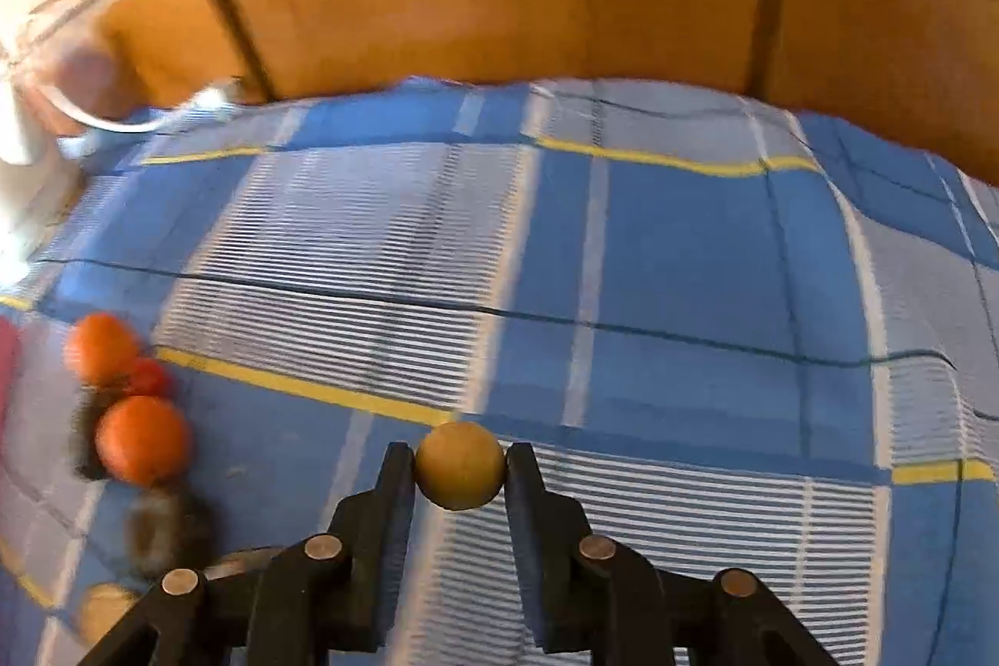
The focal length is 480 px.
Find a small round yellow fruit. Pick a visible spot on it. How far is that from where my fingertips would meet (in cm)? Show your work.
Where the fingertips would meet: pixel (461, 460), depth: about 12.9 cm
Small round yellow fruit: pixel (459, 464), depth: about 10.5 cm
Forward = object depth - fingertip depth = 10.5 - 12.9 = -2.4 cm
Right of the fingertips: about -0.1 cm
Down from the fingertips: about -0.6 cm
Straight-line distance = sqrt(forward^2 + right^2 + down^2) = sqrt((-2.4)^2 + (-0.1)^2 + (-0.6)^2) = 2.5 cm
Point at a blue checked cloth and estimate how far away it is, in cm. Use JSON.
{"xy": [663, 284], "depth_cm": 18.3}
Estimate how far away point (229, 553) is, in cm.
15.4
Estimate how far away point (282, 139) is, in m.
0.29
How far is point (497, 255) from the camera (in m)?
0.20
